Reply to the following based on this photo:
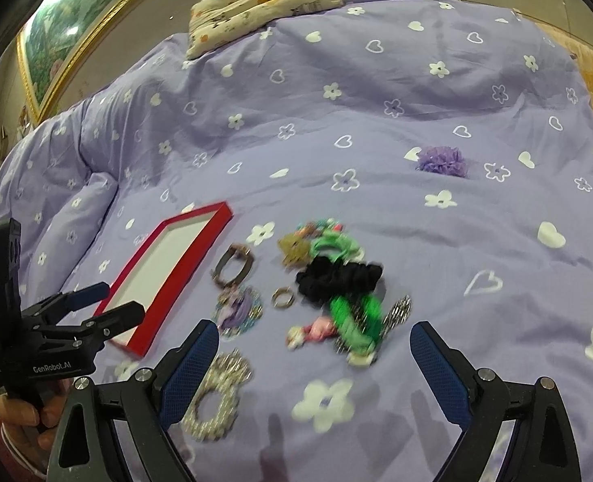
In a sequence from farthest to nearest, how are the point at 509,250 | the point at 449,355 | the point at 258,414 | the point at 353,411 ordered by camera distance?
the point at 509,250, the point at 258,414, the point at 353,411, the point at 449,355

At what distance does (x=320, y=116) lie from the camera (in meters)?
0.510

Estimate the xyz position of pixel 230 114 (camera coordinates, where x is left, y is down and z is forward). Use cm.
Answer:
(16.9, -31.9, 56.0)

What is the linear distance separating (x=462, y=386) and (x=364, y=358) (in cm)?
10.5

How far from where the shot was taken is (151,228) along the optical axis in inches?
21.30

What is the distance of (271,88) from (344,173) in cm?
34.1

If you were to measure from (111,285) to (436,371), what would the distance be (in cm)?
51.8

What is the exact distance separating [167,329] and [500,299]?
0.346 m

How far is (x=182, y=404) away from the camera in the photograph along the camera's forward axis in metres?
0.071

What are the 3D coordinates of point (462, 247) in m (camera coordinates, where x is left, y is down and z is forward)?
(-0.168, 0.005, 0.213)

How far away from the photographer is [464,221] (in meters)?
0.230

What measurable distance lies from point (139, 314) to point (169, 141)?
622 millimetres

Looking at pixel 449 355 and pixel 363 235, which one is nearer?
pixel 449 355

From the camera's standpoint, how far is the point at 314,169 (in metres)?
0.423

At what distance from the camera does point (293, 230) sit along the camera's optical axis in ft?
1.090

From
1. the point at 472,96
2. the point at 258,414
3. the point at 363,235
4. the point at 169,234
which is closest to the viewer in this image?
the point at 258,414

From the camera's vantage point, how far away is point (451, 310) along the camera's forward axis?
0.520 feet

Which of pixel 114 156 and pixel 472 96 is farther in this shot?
pixel 114 156

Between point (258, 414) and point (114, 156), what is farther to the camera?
point (114, 156)

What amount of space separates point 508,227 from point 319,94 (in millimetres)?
472

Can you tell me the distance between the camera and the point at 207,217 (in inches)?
17.97

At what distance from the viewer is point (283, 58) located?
488 mm

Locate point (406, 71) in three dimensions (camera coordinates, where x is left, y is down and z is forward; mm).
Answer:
(-216, -351, 390)
